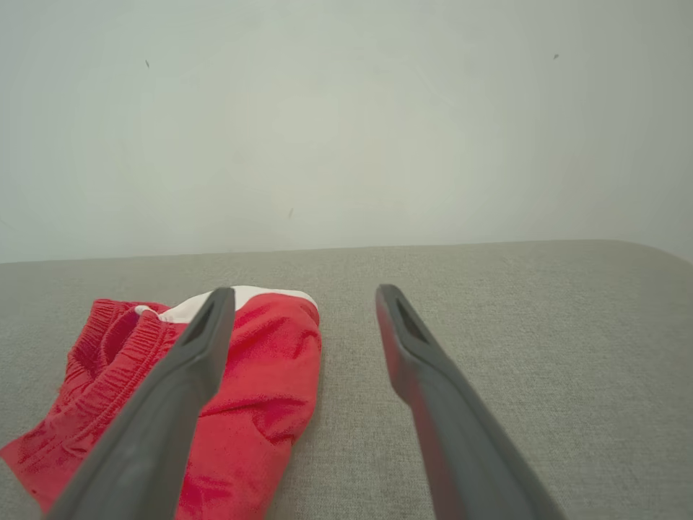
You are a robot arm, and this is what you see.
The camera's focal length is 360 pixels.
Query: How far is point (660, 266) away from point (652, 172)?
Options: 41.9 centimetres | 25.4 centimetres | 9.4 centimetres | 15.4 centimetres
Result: 25.4 centimetres
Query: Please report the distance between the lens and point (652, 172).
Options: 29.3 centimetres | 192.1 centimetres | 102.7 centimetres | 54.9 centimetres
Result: 54.9 centimetres
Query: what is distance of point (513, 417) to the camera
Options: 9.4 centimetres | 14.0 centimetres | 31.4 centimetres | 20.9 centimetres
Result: 20.9 centimetres
